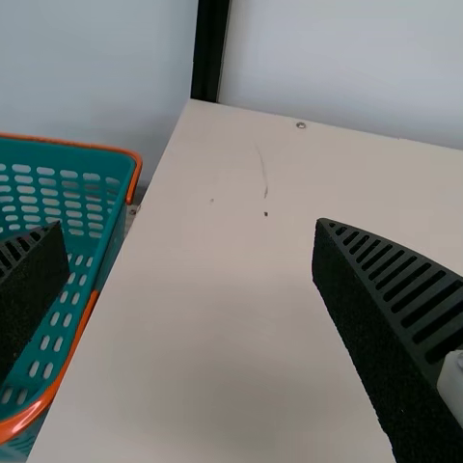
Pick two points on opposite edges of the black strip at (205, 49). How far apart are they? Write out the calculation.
Real span ≈ 3.9 cm
Opposite edges: (195, 48), (223, 51)
Apparent span = √((223 - 195)² + (51 - 48)²) = 28 px
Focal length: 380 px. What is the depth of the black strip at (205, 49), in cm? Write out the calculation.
Distance from the camera = focal length × real span / apparent span = 380 × 3.9 / 28 = 52.9 cm
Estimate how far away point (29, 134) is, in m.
0.668
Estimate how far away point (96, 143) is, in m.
0.668
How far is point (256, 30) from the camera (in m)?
0.531
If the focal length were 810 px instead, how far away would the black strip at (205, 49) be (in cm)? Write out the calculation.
Distance from the camera = focal length × real span / apparent span = 810 × 3.9 / 28 = 112.8 cm
